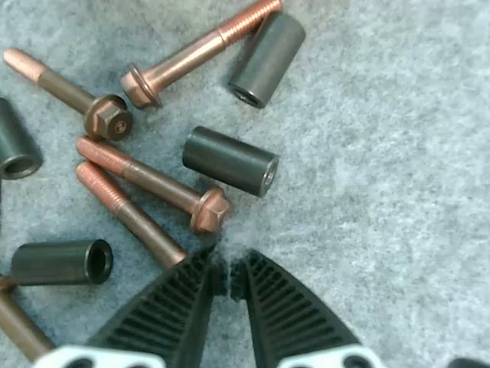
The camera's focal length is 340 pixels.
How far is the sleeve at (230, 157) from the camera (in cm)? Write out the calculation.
Real size ≈ 1.6 cm
Edges: (221, 181), (237, 140)
Size in the image = √((237 - 221)² + (181 - 140)²) = 44 px
Distance from the camera = focal length × real size / size in the image = 340 × 1.6 / 44 = 12.4 cm
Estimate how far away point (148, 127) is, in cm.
15.2
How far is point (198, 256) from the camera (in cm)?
11.6
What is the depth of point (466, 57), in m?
0.14
